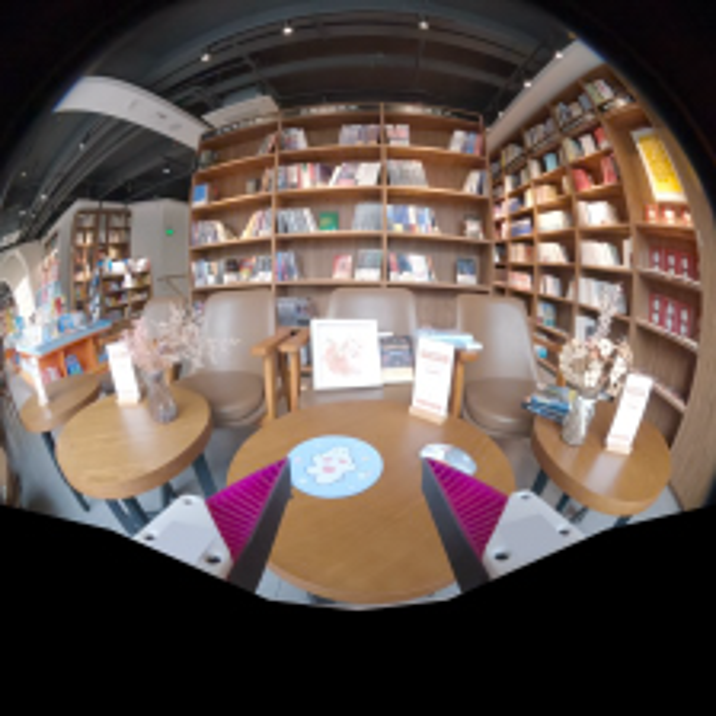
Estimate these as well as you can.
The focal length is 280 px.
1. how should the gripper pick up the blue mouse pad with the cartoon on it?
pinch it by the edge
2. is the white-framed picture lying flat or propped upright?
propped upright
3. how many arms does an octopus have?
An octopus has eight arms.
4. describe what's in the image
A gripper with magenta ribbed fingers is over a round wooden table in a bookstore-like space, with chairs, smaller tables with dried flowers, and tall bookshelves behind.
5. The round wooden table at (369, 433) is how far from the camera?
The camera is separated from the round wooden table at (369, 433) by 0.67 m.
